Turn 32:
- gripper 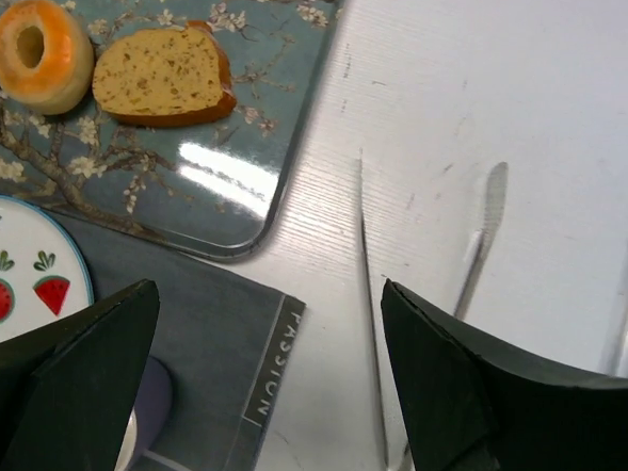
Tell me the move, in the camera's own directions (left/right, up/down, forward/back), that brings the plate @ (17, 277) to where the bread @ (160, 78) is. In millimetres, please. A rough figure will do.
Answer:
131 mm to the right, 170 mm up, 13 mm back
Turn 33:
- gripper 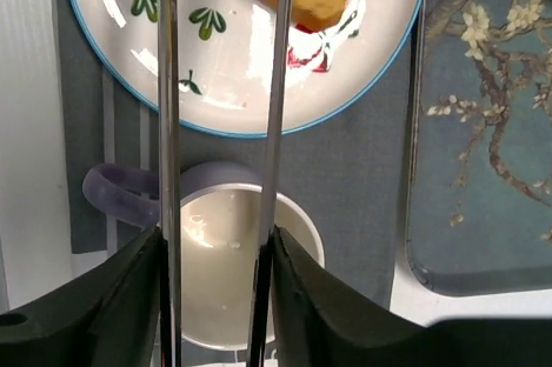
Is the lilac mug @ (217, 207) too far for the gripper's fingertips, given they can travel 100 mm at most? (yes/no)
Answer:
yes
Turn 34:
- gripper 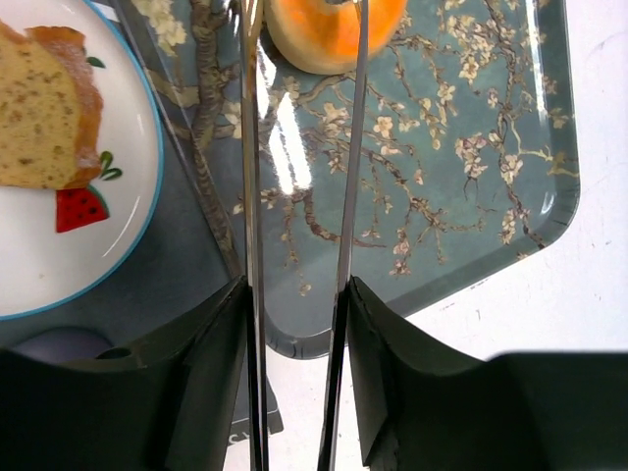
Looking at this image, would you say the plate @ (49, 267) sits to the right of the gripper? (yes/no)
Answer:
no
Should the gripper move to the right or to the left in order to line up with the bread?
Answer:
left
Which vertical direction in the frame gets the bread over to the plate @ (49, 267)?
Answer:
down
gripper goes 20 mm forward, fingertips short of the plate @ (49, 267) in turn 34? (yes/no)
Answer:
yes
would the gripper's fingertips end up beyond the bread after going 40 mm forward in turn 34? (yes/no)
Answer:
no
